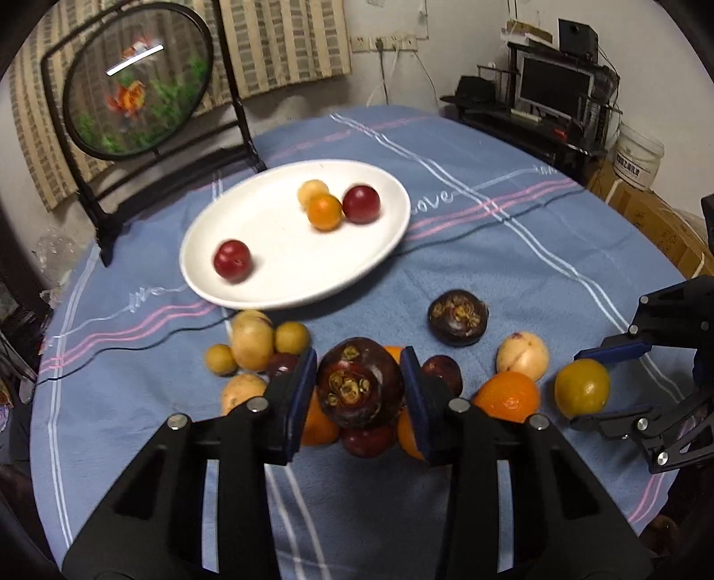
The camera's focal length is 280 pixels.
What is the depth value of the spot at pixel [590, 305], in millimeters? Roughly 186mm from the viewpoint.
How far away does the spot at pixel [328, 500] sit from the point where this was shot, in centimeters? The camera is 12.6cm from the spot at pixel [328, 500].
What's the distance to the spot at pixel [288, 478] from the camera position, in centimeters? It's 13.7cm away.
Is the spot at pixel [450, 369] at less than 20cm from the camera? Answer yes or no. Yes.
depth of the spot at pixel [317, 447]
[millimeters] About 152mm.
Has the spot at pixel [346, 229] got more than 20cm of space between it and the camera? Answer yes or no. Yes.
